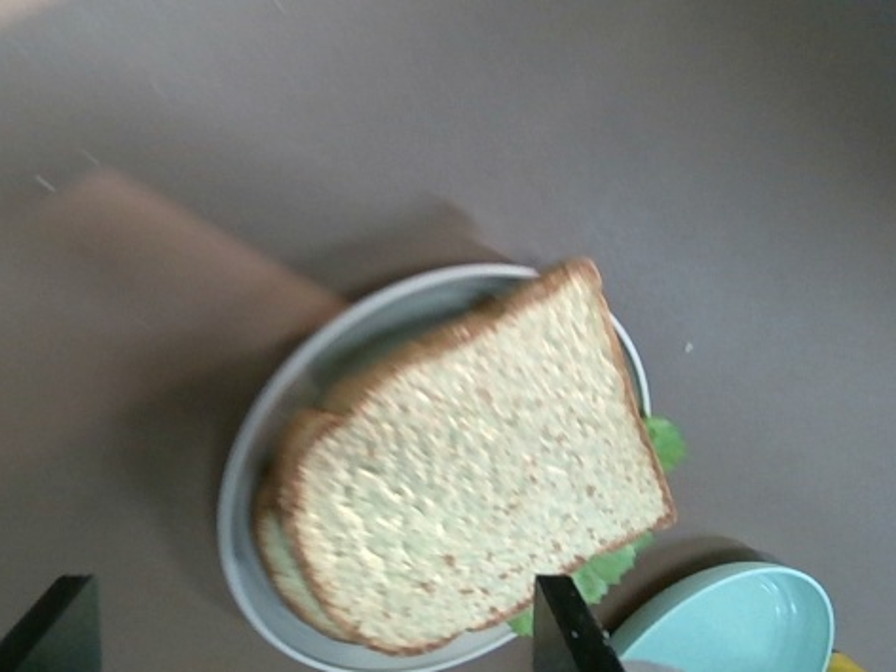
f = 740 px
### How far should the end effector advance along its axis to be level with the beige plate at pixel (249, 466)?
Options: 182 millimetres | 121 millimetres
121 millimetres

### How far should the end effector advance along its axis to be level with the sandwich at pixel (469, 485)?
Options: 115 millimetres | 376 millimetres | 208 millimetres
115 millimetres

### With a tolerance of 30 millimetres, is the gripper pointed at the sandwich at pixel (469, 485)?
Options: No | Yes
No

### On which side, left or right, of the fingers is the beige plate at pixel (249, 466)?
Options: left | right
left

